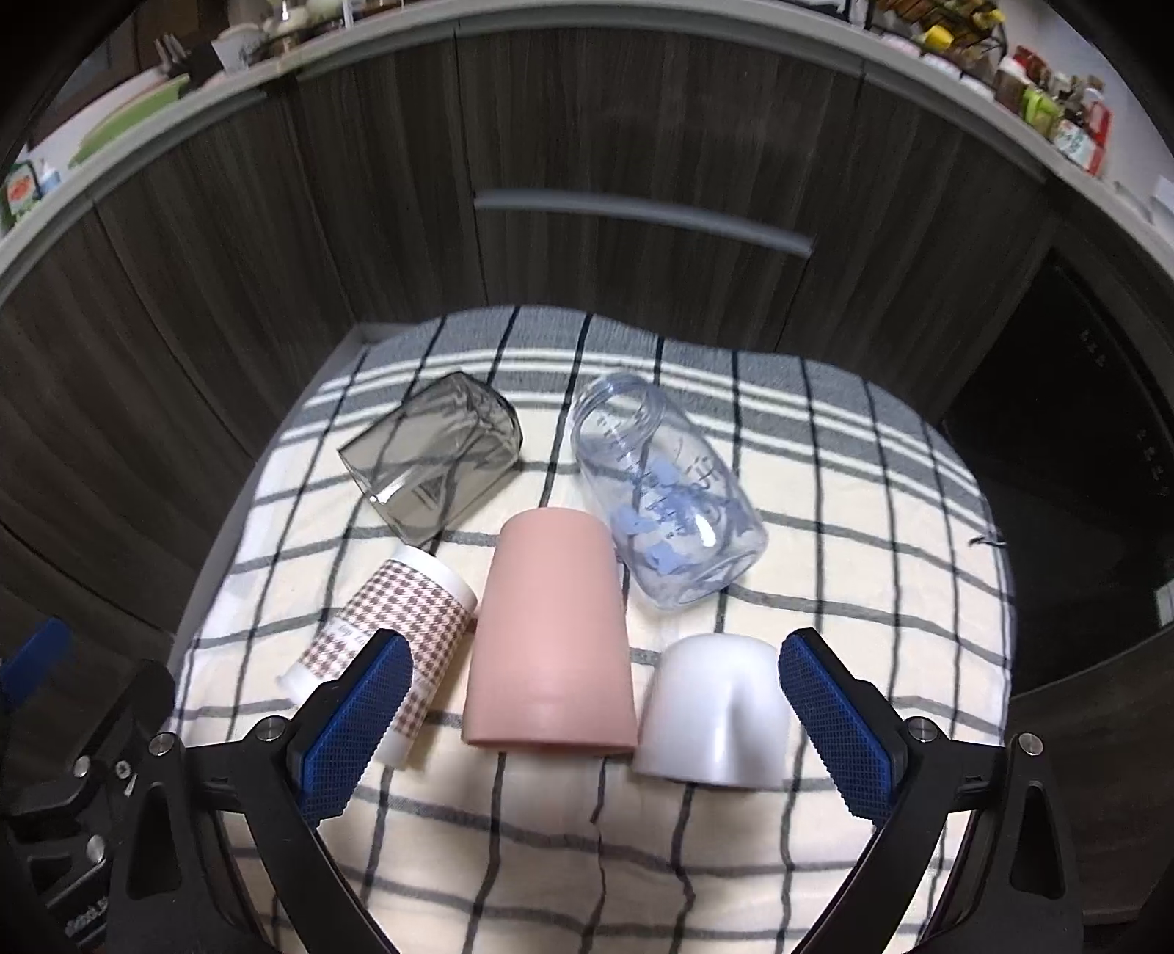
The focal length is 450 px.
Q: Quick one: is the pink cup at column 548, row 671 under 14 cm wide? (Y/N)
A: Y
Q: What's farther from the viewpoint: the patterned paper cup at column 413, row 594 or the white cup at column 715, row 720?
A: The patterned paper cup is the farther one.
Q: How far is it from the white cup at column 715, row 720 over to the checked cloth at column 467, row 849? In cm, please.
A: About 14.3 cm, straight-line.
